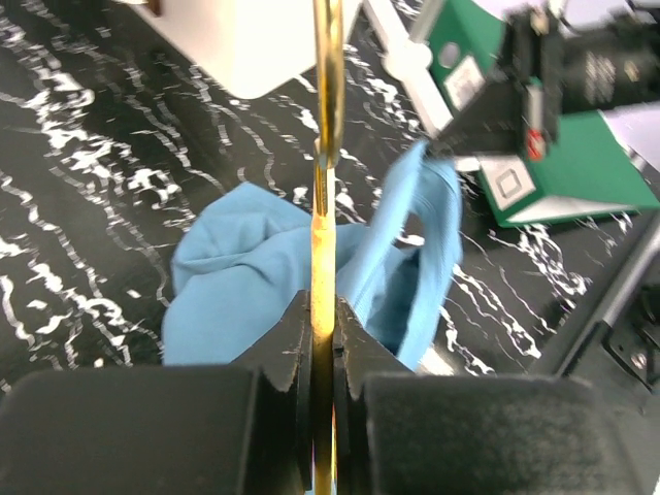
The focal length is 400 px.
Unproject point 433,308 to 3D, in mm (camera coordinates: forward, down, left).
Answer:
(332, 48, -84)

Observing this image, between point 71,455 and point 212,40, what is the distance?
452 mm

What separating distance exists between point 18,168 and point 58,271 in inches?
4.24

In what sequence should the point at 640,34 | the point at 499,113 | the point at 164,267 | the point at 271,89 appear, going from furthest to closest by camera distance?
the point at 271,89 → the point at 164,267 → the point at 499,113 → the point at 640,34

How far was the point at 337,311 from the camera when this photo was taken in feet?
0.389

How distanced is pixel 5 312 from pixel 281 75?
351mm

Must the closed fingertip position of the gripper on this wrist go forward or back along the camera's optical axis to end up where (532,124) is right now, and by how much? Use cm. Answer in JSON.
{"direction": "forward", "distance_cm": 13.1}

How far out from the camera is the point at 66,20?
43.1cm

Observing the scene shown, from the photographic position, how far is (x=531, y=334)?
41.8 centimetres

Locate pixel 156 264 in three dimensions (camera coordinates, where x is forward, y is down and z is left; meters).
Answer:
(0.346, 0.011, 0.152)

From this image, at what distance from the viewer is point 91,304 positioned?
320 mm

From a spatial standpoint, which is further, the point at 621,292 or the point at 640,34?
the point at 621,292

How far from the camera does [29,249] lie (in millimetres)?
325

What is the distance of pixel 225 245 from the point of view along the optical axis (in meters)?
0.342

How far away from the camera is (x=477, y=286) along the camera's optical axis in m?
0.426

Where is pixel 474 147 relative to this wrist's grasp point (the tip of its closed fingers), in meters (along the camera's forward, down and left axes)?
(0.175, -0.103, -0.118)

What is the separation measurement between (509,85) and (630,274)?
346 mm

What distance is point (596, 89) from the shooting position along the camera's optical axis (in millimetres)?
265

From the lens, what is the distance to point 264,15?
36.7 cm

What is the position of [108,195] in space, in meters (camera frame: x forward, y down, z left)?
(0.362, -0.051, 0.202)

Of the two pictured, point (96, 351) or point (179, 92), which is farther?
point (179, 92)

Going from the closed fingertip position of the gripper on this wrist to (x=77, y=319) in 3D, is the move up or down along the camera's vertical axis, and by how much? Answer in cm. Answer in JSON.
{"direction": "down", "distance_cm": 3.4}

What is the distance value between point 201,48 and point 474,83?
0.313m

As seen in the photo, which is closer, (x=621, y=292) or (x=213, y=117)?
(x=213, y=117)

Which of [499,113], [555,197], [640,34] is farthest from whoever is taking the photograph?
[555,197]

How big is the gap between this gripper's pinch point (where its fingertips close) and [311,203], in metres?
0.273

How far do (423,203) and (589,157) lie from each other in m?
0.289
